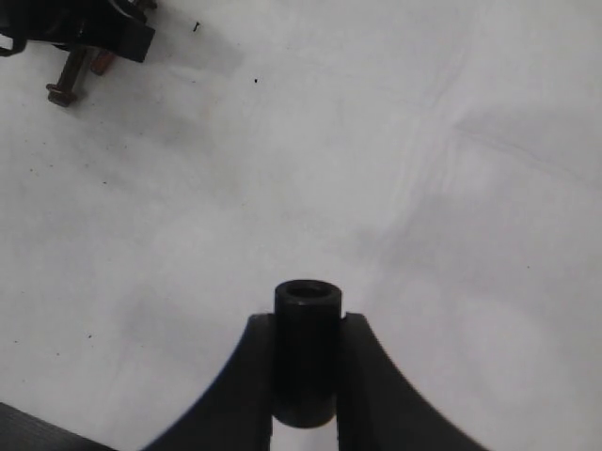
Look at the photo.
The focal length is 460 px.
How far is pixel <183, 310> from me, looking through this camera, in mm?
Maybe 325 millimetres.
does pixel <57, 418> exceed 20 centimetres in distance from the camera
Yes
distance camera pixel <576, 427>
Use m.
Somewhere near 0.331 metres.
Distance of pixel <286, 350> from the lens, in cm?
I'd say 10.8 centimetres.
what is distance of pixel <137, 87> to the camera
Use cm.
Pixel <137, 87> sits about 34.1 centimetres away.
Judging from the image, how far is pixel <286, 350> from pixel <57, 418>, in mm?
My estimate is 283 millimetres.
